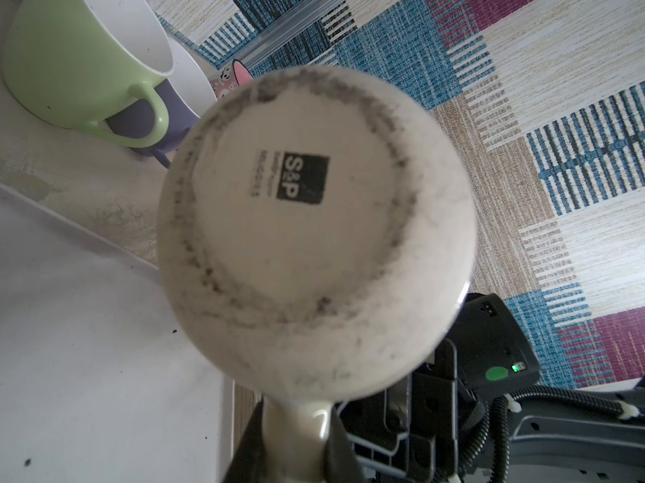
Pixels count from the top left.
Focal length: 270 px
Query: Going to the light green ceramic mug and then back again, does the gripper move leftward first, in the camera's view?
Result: Yes
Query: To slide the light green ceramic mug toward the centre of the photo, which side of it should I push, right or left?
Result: Left
